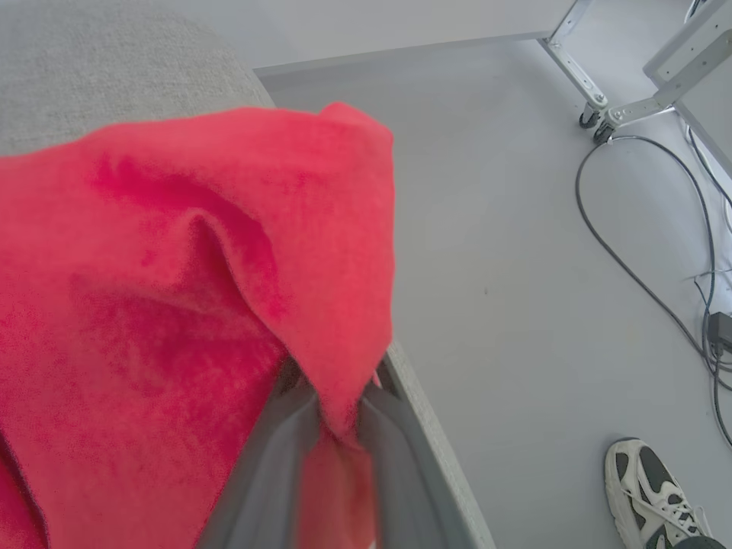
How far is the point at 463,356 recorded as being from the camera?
1.637 feet

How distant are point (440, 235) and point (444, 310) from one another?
11.5 centimetres

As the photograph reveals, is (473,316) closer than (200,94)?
No

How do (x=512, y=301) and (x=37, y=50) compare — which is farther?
(x=512, y=301)

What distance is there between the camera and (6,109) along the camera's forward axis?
196 millimetres

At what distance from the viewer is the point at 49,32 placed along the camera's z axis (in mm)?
239

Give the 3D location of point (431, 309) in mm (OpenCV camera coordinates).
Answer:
(88, 48, 514)

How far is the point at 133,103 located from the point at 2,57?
8.6 centimetres

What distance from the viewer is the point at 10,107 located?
19.8 cm

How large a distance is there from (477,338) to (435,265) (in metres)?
0.12

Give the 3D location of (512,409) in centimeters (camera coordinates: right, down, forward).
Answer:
(18.8, 17.4, 48.7)

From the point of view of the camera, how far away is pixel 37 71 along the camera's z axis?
21.8 cm

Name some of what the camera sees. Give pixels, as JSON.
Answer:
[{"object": "garment", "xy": [112, 306]}]

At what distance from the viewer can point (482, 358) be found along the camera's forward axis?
0.51m

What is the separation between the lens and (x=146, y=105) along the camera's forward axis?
0.749 feet

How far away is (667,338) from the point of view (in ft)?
1.99

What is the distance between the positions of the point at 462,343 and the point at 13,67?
0.50m
